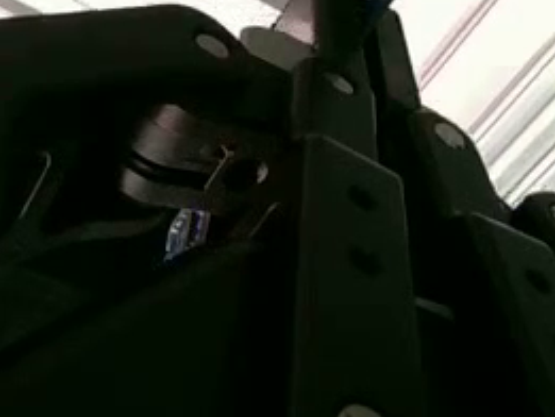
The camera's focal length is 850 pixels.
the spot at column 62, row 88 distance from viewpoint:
0.09 meters
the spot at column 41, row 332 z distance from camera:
0.07 meters
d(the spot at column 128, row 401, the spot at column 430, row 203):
0.06 meters
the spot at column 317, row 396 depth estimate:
0.07 meters
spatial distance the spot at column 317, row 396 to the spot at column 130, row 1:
0.32 meters
